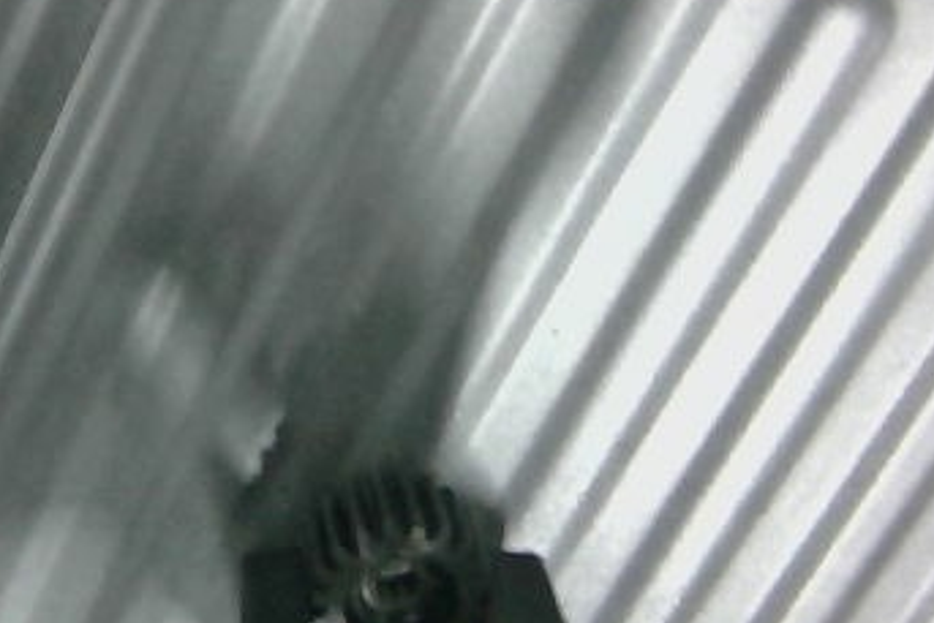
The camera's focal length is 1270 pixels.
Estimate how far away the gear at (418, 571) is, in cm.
14.5
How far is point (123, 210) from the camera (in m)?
0.14
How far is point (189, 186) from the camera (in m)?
0.14
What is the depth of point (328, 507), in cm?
15.0
